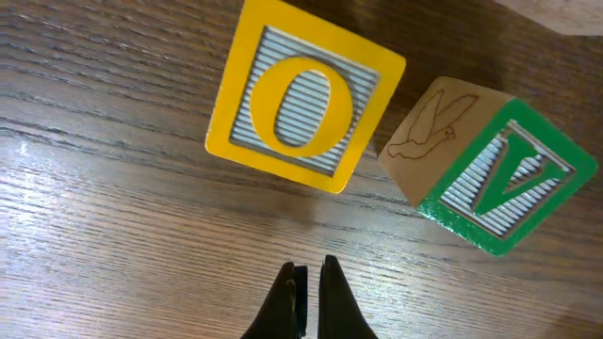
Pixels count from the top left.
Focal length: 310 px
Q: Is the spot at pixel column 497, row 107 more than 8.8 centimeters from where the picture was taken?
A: no
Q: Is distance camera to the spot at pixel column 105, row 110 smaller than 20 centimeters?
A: yes
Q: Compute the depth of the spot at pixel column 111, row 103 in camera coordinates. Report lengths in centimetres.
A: 8.5 centimeters
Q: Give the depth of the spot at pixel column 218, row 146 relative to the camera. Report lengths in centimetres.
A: 6.0 centimeters
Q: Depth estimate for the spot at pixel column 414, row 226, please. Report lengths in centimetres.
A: 10.8 centimeters
